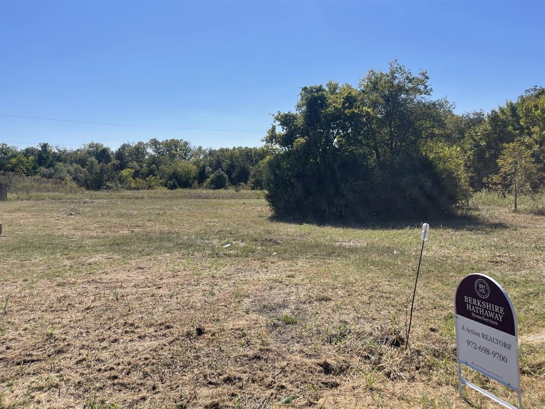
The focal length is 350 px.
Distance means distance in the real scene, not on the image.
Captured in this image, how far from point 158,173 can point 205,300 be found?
54.7 m

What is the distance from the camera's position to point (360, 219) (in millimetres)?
17406

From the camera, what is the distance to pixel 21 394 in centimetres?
311

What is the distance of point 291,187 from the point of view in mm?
19062

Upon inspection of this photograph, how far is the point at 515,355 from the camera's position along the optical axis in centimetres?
250

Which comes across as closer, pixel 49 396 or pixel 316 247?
pixel 49 396

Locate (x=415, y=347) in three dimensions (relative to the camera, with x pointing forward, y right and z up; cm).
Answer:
(383, 157, -157)

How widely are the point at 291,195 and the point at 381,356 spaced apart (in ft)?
50.2

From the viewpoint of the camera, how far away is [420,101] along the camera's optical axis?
17781mm

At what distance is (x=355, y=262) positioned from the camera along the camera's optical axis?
7859 mm

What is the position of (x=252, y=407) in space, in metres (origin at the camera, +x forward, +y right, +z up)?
(2.96, -0.17, -1.73)

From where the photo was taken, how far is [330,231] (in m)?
13.3

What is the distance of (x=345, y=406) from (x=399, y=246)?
7.48 metres

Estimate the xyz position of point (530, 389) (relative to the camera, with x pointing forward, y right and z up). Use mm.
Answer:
(3074, 2279, -1631)

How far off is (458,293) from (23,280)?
23.4ft

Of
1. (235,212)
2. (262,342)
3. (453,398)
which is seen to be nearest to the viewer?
(453,398)

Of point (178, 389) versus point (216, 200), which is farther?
point (216, 200)

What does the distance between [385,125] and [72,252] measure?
15.6 metres

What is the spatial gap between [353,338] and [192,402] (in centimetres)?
195

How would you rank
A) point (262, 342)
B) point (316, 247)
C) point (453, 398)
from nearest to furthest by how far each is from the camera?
point (453, 398)
point (262, 342)
point (316, 247)

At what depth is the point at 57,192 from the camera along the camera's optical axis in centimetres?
3428

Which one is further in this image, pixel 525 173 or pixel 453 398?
pixel 525 173

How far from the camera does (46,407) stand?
2936 mm
